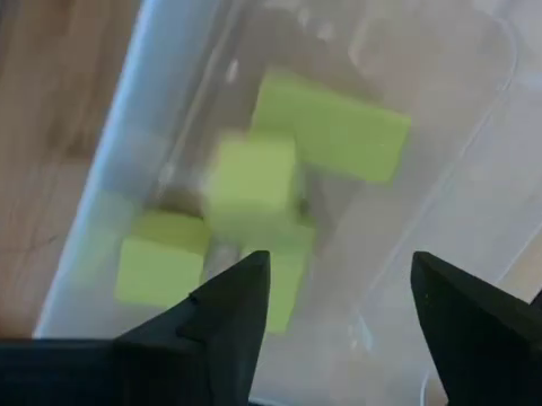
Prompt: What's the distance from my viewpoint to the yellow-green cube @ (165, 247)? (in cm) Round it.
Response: 14 cm

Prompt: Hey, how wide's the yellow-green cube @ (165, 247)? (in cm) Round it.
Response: 3 cm

